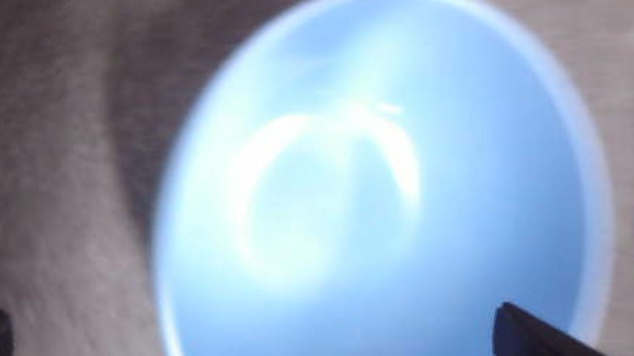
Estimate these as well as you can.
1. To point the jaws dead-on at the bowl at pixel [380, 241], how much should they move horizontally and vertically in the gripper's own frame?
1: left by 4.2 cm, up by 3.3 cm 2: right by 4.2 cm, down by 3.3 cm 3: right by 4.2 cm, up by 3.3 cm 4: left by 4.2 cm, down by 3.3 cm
2
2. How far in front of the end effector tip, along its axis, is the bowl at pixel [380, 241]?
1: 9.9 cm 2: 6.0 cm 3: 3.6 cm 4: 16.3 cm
1
